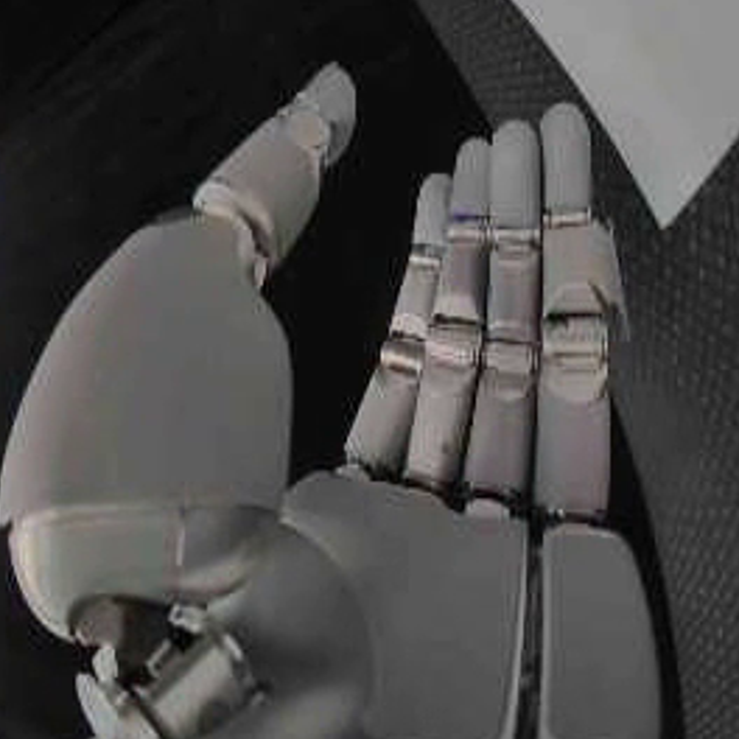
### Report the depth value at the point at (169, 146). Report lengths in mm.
Around 1014 mm.

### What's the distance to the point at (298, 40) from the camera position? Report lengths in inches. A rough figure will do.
Close to 41 in.

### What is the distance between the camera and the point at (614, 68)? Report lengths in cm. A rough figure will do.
Depth: 14 cm.

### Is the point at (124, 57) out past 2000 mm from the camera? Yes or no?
no

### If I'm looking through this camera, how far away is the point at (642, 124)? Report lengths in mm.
It's roughly 143 mm from the lens.

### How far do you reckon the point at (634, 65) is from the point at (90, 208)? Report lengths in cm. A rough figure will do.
About 139 cm apart.

